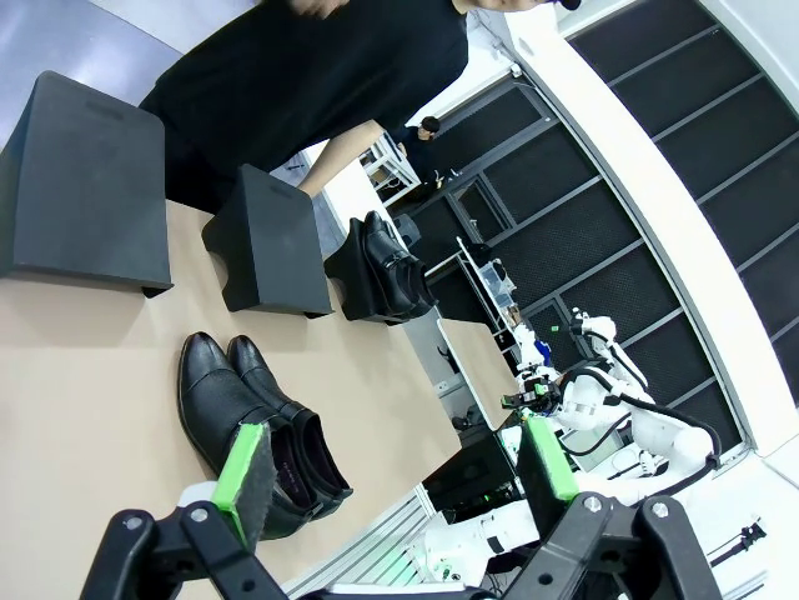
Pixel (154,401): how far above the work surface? 0.0 cm
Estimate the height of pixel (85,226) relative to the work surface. 7.5 cm
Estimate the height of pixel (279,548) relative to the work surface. 0.0 cm
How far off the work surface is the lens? 42.0 cm
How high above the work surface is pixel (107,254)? 6.8 cm
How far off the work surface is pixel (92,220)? 7.7 cm
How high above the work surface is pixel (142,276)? 6.3 cm
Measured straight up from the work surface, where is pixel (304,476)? 7.8 cm
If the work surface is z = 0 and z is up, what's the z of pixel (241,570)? 34.1 cm
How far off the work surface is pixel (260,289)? 6.4 cm
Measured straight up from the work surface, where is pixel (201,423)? 2.9 cm
